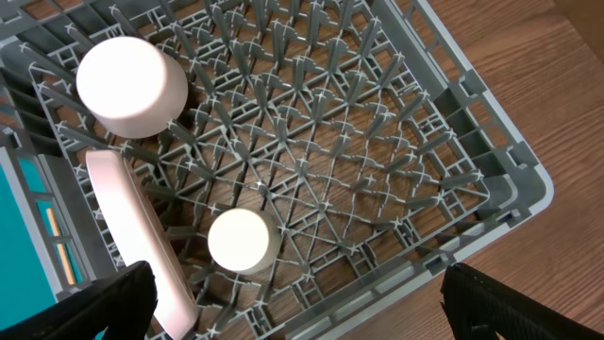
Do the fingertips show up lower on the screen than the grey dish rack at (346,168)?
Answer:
Yes
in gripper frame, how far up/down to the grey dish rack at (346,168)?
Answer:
Down: 9.9 cm
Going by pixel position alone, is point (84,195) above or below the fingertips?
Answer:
Above
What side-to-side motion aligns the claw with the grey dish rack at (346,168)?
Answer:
Right: 6.1 cm
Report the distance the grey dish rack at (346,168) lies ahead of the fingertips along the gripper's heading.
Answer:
30.2 cm
